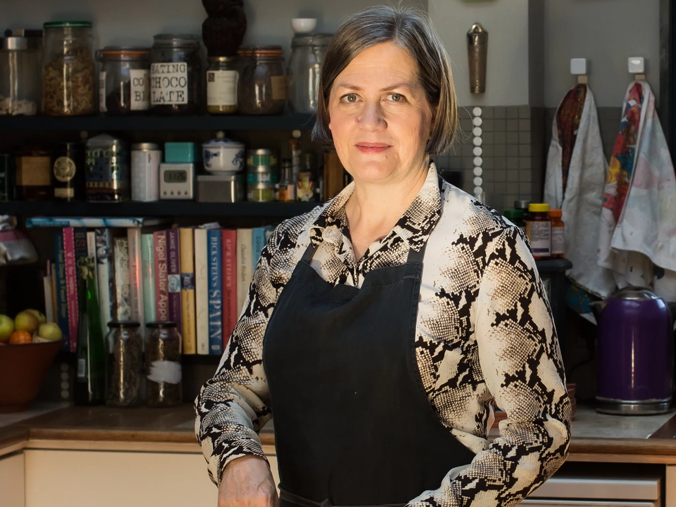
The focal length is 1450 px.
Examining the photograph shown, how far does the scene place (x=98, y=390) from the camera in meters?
3.38

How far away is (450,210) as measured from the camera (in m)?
1.93

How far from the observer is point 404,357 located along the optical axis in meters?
1.89

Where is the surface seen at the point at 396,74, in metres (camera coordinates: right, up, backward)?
(0.08, 0.23, -1.89)

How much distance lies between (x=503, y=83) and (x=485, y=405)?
59.2 inches

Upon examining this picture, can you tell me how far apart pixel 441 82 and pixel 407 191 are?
15cm

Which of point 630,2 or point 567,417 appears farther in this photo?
point 630,2

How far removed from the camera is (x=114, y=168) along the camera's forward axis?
3.50 meters

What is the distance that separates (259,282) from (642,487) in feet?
3.35

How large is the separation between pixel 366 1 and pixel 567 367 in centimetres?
99

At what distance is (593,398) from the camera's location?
336 cm

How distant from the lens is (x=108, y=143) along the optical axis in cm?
351

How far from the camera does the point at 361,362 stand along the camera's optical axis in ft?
6.27

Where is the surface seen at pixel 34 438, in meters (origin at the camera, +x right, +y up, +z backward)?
(-0.63, -0.39, -3.05)

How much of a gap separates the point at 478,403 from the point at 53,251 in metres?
1.93

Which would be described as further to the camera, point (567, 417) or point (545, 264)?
point (545, 264)

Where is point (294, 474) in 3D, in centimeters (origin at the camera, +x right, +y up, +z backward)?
(-6, -30, -198)

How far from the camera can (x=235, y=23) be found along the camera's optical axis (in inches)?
135

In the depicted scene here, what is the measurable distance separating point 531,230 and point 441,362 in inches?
52.8

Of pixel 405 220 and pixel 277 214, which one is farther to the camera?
pixel 277 214

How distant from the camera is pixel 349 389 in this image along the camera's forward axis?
6.31 feet
